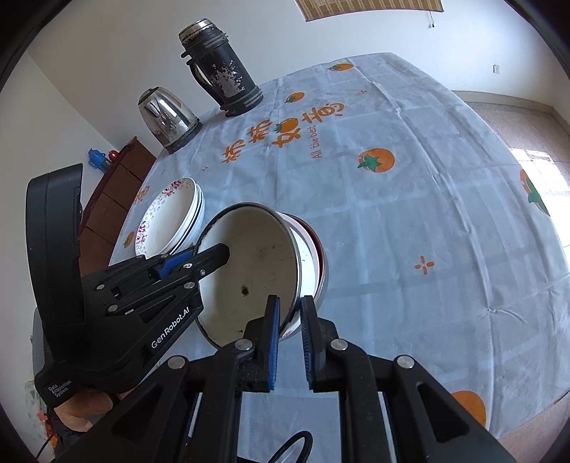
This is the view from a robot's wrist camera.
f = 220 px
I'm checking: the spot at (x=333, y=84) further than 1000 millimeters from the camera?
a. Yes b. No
b. No
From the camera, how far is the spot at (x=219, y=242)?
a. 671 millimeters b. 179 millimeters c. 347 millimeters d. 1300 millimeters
b. 179 millimeters
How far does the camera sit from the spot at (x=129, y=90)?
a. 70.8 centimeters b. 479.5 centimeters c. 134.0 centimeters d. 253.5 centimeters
c. 134.0 centimeters
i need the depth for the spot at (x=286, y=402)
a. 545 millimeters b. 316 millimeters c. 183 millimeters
c. 183 millimeters
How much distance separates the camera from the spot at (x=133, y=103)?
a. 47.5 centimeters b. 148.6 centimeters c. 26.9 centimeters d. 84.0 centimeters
b. 148.6 centimeters
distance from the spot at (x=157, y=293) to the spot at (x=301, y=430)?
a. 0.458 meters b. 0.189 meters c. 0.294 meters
b. 0.189 meters
